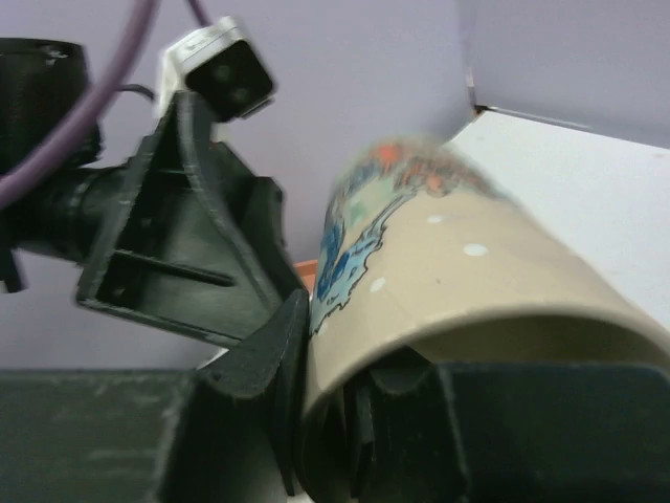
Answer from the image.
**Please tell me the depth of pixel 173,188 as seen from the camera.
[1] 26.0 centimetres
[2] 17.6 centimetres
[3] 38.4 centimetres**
2

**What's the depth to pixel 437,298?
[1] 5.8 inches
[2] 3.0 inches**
2

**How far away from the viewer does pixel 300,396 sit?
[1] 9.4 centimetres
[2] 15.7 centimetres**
1

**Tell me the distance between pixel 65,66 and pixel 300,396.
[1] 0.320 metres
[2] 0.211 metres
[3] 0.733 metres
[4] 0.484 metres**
2

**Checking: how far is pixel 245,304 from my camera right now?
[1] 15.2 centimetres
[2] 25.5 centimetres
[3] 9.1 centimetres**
1

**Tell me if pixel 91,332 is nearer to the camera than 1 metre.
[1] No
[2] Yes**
2

